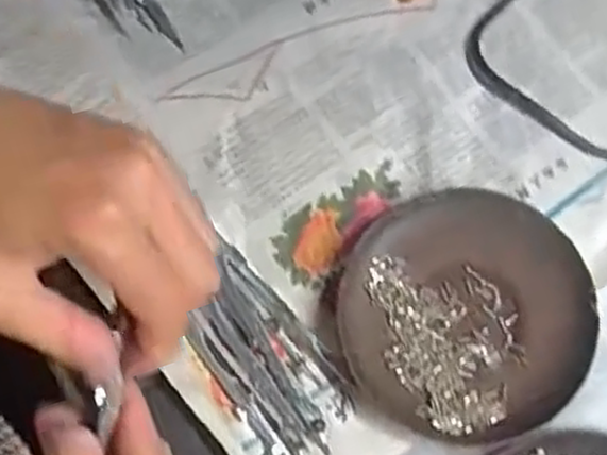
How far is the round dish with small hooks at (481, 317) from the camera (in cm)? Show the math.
Edges: (334, 315), (598, 315)
Actual size ≈ 12.3 cm
Size in pixels = 598 - 334 = 264 px
Focal length ≈ 810 px
Distance = focal length · actual size / size in pixels = 810 · 12.3 / 264 = 37.7 cm
